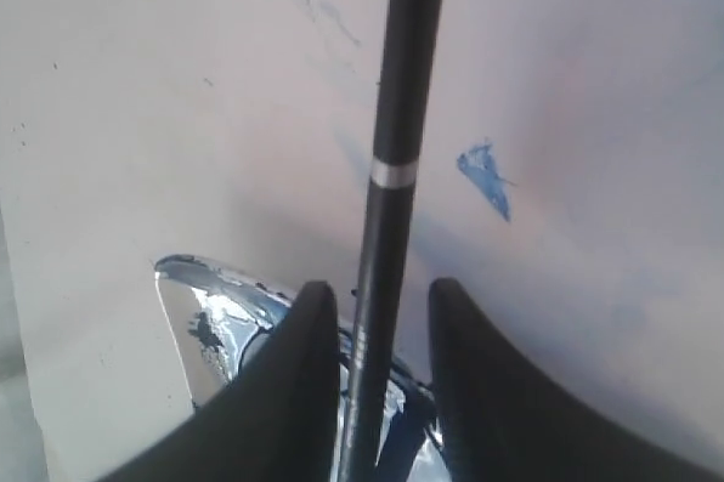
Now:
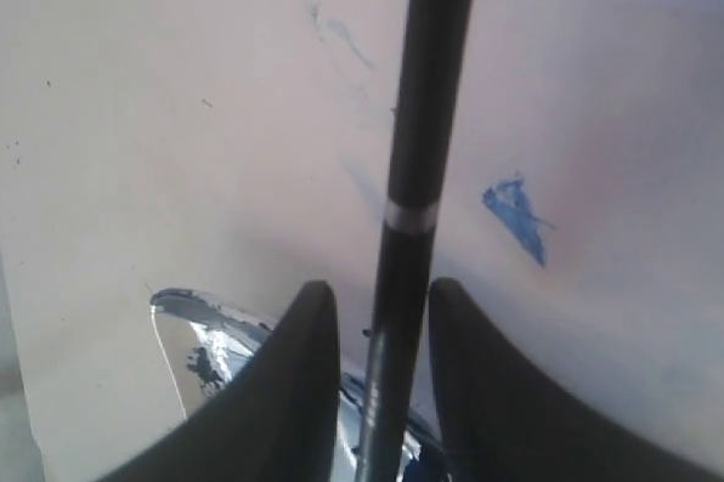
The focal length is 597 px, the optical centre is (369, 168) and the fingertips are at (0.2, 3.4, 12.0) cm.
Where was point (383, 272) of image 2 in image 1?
[369, 232]
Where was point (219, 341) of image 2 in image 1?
[219, 306]
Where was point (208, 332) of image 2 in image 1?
[208, 297]
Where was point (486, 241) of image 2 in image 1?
[459, 201]
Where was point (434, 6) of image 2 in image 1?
out of view
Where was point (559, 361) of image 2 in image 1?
[522, 307]
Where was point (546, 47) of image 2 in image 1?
[510, 26]
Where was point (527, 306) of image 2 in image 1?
[495, 258]
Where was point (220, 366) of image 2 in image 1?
[220, 329]
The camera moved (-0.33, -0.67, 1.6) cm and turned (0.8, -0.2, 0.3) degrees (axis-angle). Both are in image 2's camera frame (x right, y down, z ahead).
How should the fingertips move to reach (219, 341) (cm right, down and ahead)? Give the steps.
In image 1: (219, 306)
Lens distortion: small
With the camera's turn undone = (219, 306) rotated by (-0.8, 0.2, -0.3) degrees = (221, 315)
Shift in y = 315 - 341 = -26 px
Pixels from centre = 315 - 168 = 147 px
Depth = (focal length * move down - pixels from centre * move ahead) / shift = (597 * (-0.67) - 147 * 1.6) / (-26) = (-399.99 - 235.2) / (-26) = -635.19 / (-26) = 24.4 cm
Right of the camera = (x - centre x) * depth / focal length = (219 - 369) * 24.4 / 597 = -6.1 cm
Down from the camera = (y - centre y) * depth / focal length = (341 - 168) * 24.4 / 597 = 7.1 cm
Offset = (right, down, depth) - fingertips = (-6.1, 7.1, 24.4) - (0.2, 3.4, 12.0) = (-6.3, 3.7, 12.4) cm
Between the fingers? no
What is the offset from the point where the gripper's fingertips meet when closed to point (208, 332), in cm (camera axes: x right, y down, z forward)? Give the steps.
In image 1: (208, 297)
Lens distortion: small
With the camera's turn undone = (208, 297) rotated by (-0.8, 0.2, -0.3) degrees = (210, 306)
Shift in y = 306 - 332 = -26 px
Pixels from centre = 306 - 168 = 138 px
Depth = (focal length * move down - pixels from centre * move ahead) / shift = (597 * (-0.67) - 138 * 1.6) / (-26) = (-399.99 - 220.8) / (-26) = -620.79 / (-26) = 23.9 cm
Right of the camera = (x - centre x) * depth / focal length = (208 - 369) * 23.9 / 597 = -6.4 cm
Down from the camera = (y - centre y) * depth / focal length = (332 - 168) * 23.9 / 597 = 6.6 cm
Offset = (right, down, depth) - fingertips = (-6.4, 6.6, 23.9) - (0.2, 3.4, 12.0) = (-6.6, 3.2, 11.9) cm
Between the fingers? no
